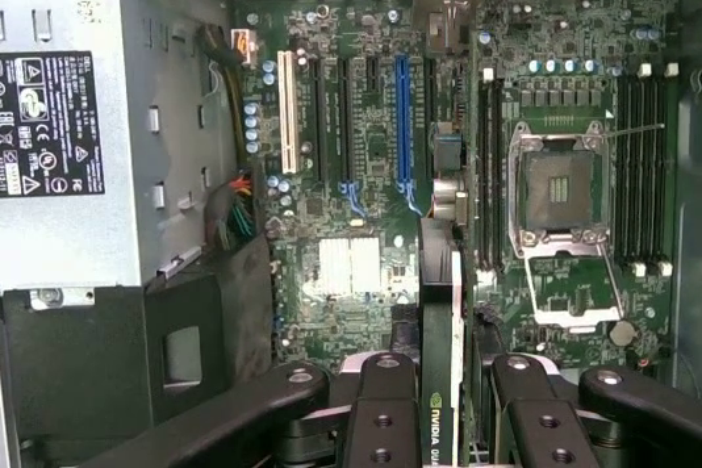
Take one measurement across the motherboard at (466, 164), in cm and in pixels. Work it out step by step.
Actual size ≈ 31.0 cm
Endpoints: (254, 169), (673, 161)
Size in pixels = √((673 - 254)² + (169 - 161)²) = 419 px
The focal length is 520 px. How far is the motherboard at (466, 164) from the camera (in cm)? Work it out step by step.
Depth = focal length · actual size / size in pixels = 520 · 31.0 / 419 = 38.5 cm
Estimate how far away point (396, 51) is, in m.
0.37
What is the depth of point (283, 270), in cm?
38.5
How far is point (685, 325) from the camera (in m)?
0.38
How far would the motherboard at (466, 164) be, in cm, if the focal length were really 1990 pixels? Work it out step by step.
Depth = focal length · actual size / size in pixels = 1990 · 31.0 / 419 = 147.2 cm
